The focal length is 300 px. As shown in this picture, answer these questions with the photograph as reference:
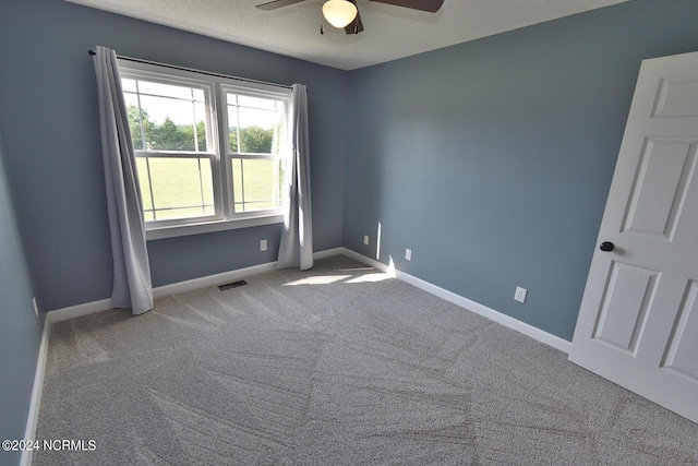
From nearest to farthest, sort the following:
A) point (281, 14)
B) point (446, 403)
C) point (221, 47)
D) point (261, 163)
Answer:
point (446, 403)
point (281, 14)
point (221, 47)
point (261, 163)

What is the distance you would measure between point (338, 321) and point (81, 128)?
255 cm

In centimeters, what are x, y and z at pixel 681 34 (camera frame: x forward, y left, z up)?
(170, -186, 111)

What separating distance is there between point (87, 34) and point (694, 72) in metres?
3.87

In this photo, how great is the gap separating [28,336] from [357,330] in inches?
83.6

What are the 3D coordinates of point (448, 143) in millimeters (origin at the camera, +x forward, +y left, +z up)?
(2910, -958, 858)

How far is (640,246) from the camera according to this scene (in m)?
1.87

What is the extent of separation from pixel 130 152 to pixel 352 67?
99.8 inches

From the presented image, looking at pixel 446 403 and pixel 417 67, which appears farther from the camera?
pixel 417 67

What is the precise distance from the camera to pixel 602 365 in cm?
210

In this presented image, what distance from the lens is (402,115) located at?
3271 mm

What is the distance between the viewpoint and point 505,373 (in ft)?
6.90

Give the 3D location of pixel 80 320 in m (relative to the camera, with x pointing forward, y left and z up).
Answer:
(2.51, 2.22, -0.72)

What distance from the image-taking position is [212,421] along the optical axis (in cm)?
165

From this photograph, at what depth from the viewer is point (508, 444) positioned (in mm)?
1583

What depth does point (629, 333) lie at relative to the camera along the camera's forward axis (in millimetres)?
1974

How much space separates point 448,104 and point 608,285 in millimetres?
1936

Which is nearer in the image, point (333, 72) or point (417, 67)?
point (417, 67)

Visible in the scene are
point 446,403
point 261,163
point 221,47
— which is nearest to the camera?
point 446,403

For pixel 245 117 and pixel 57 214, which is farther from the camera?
pixel 245 117

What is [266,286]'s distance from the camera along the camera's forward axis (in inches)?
129

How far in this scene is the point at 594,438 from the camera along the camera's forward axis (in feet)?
5.38

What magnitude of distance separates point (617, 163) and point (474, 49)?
4.79 ft
